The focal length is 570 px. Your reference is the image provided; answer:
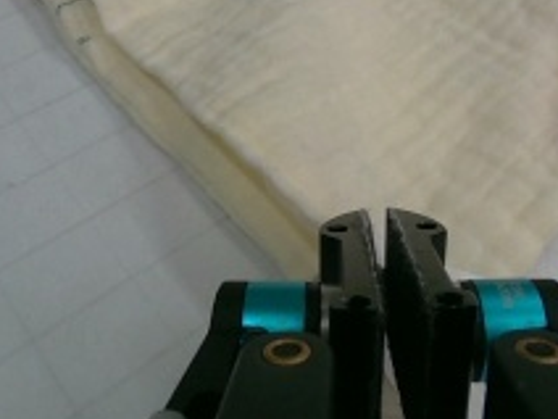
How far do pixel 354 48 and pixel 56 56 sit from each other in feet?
0.28

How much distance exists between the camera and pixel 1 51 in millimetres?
173

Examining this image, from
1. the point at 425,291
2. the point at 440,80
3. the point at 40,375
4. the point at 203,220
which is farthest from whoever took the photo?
the point at 440,80

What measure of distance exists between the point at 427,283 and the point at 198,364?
33 mm

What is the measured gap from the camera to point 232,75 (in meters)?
0.17

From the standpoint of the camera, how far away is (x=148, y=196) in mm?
146

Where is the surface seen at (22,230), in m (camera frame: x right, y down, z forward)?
(-0.061, 0.005, 0.140)

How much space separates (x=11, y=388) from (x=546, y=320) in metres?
0.10

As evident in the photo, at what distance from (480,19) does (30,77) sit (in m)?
0.13

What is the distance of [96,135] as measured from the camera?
156 millimetres

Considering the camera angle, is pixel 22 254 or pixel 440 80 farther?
pixel 440 80

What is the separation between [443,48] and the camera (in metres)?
0.17

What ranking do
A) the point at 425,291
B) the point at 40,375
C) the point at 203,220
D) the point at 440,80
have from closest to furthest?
the point at 425,291 → the point at 40,375 → the point at 203,220 → the point at 440,80

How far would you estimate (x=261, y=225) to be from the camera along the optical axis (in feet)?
0.46

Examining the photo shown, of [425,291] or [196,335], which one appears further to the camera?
[196,335]

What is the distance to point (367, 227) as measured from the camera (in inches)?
3.94

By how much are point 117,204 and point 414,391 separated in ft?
0.30

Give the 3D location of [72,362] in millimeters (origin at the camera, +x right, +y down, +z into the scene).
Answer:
(-44, 32, 123)

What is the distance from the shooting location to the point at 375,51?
0.556 ft

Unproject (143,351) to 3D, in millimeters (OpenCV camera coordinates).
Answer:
(-29, 31, 124)

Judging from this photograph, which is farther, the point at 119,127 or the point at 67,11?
the point at 67,11

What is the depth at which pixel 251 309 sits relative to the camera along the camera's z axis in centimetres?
8.4
